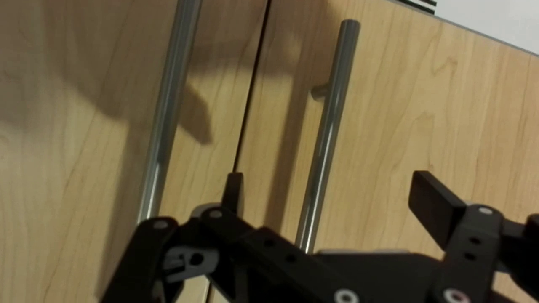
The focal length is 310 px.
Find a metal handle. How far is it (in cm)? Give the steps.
Location: (169, 82)
Endpoints: (156, 108), (177, 113)
Size in the image = √((177 − 156)² + (113 − 108)²) = 22 px
Physical size ≈ 1.1 cm
Distance from the camera = focal length × physical size ÷ size in the image = 310 × 1.1 ÷ 22 = 15.5 cm
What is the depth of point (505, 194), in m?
0.26
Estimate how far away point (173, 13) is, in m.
0.18
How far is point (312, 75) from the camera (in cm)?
21.0
